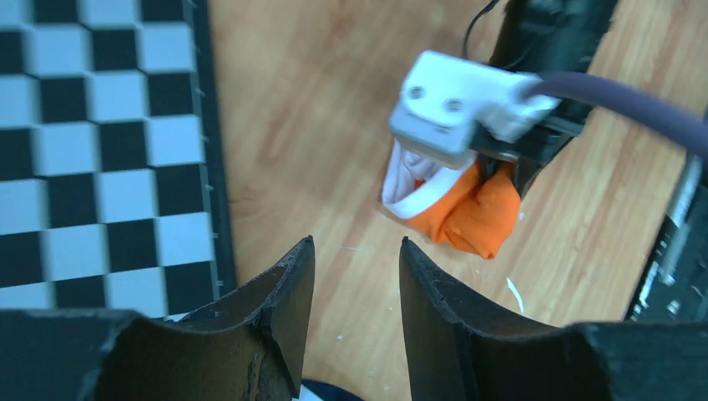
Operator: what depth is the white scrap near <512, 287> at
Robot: It's roughly 32.5 cm from the lens.
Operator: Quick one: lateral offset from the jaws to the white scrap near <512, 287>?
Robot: About 13.8 cm to the right, I think.
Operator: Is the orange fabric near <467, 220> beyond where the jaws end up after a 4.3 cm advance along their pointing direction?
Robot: yep
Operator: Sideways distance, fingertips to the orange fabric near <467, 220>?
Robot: Approximately 8.7 cm to the right.
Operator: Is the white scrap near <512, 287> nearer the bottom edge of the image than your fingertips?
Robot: Yep.
